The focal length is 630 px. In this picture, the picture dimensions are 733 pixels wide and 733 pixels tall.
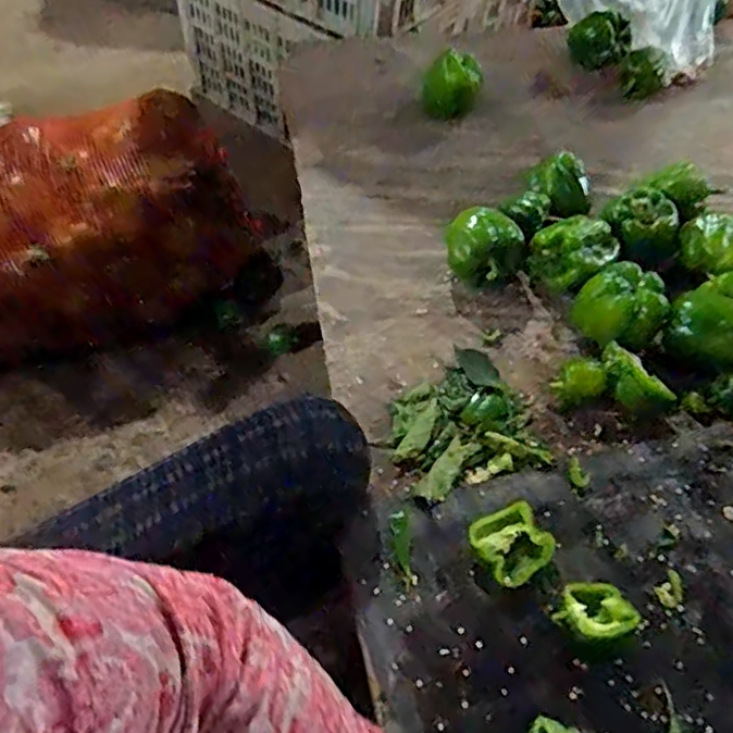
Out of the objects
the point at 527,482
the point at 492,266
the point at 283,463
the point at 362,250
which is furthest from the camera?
the point at 362,250

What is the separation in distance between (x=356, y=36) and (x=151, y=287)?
535mm

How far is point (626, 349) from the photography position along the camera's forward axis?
0.594 metres

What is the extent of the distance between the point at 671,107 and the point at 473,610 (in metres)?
0.772

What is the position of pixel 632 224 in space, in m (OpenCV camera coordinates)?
(0.284, -0.151, 0.675)

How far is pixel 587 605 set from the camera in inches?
18.11

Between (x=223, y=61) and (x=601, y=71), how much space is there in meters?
0.774

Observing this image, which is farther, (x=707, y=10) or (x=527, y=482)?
(x=707, y=10)

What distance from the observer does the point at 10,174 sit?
0.879 metres

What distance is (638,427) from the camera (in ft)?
1.932

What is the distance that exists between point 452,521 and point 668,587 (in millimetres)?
173

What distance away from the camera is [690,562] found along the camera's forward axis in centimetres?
50.6

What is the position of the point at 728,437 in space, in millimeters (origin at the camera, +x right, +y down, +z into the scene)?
(328, 65, 574)

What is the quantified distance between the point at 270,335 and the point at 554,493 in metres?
0.616

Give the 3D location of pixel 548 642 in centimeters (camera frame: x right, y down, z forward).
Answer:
(13.5, 20.4, 46.9)

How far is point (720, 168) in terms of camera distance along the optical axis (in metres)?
0.825

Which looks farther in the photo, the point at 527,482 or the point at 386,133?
the point at 386,133

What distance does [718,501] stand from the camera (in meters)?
0.538

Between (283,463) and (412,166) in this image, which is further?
(412,166)

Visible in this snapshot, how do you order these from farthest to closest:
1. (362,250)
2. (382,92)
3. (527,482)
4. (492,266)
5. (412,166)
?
1. (382,92)
2. (412,166)
3. (362,250)
4. (492,266)
5. (527,482)

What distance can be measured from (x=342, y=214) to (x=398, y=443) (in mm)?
312

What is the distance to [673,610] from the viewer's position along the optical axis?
1.592 ft

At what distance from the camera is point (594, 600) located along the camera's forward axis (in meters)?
0.463
